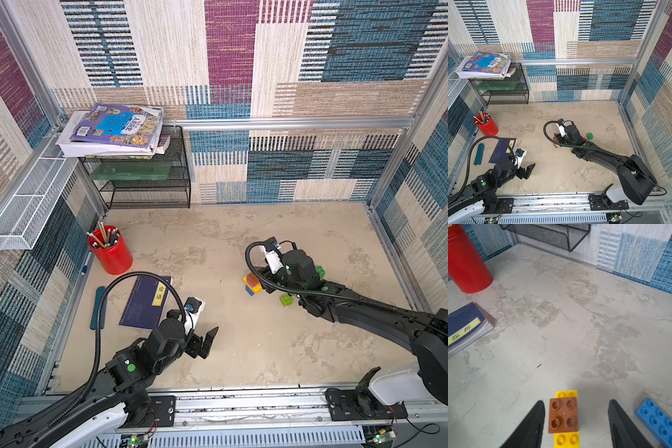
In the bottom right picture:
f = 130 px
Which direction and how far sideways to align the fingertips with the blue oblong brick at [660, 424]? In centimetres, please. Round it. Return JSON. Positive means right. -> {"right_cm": 13}
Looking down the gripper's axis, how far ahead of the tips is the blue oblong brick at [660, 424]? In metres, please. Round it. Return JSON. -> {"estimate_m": 0.06}
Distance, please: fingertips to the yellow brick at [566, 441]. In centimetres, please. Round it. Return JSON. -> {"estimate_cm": 8}
